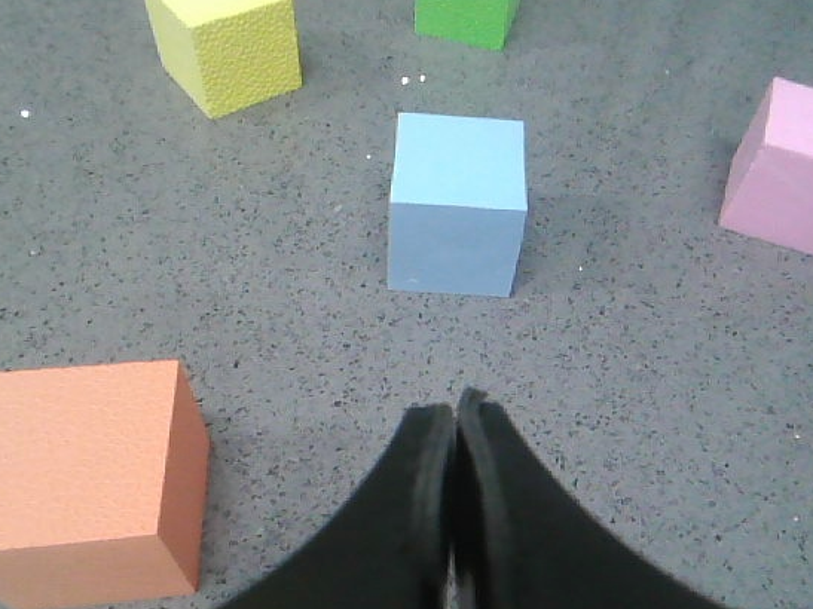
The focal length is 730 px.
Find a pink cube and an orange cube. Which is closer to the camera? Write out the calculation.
Pink cube: at (809, 164), depth ≈ 34.8 cm
Orange cube: at (82, 480), depth ≈ 21.8 cm
Comparison: 21.8 < 34.8
Answer: orange cube
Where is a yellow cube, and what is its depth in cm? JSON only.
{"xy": [222, 33], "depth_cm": 38.4}
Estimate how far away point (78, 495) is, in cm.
21.5
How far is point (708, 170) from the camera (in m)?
0.42
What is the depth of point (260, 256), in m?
0.36
